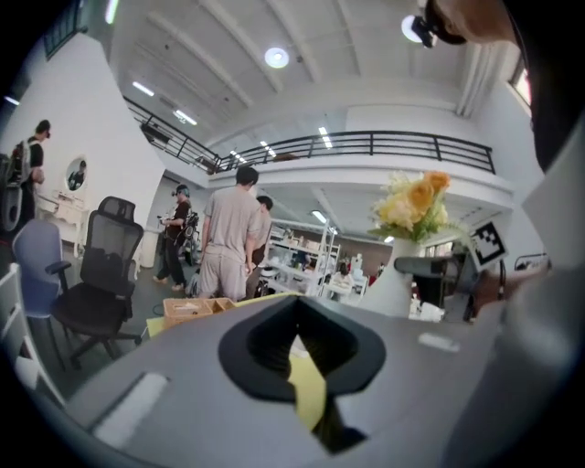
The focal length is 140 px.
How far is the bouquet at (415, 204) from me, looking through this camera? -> 0.17 m
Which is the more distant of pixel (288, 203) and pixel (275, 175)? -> Pixel (288, 203)
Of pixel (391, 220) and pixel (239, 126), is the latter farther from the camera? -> Yes
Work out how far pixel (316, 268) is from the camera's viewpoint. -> 2.17 m
